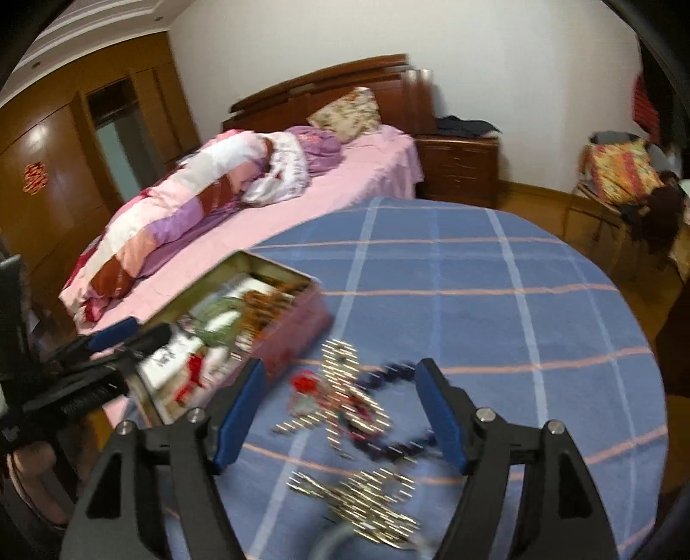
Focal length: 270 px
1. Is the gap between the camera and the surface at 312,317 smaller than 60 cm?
yes
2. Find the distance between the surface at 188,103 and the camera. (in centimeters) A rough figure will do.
219 cm
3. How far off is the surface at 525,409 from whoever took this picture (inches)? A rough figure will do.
6 in
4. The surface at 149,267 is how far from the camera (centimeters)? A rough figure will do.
79 cm
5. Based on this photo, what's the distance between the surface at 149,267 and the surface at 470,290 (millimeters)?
985 mm
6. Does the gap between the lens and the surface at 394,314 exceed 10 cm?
yes
